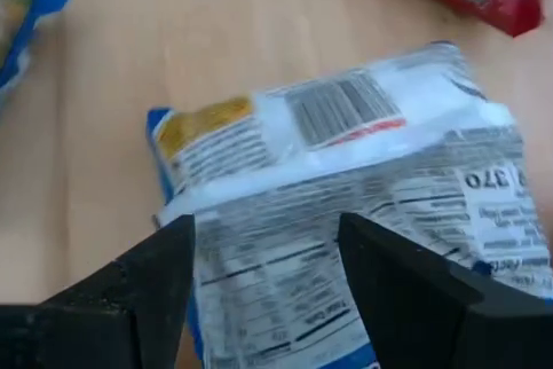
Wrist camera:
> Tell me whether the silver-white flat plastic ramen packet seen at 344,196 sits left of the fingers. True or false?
False.
